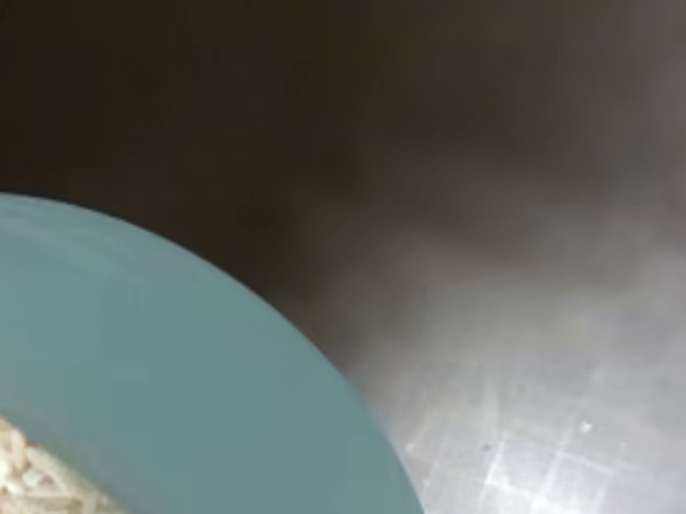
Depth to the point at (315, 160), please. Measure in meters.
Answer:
Somewhere near 0.176 meters.
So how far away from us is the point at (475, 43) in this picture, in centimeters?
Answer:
The depth is 16.7 centimeters.
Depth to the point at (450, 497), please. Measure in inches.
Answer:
Roughly 7.1 inches from the viewpoint.
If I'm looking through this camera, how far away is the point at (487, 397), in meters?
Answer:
It's about 0.176 meters away.
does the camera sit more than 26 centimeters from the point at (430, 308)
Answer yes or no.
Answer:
no
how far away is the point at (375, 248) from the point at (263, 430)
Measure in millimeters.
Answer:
100 millimeters
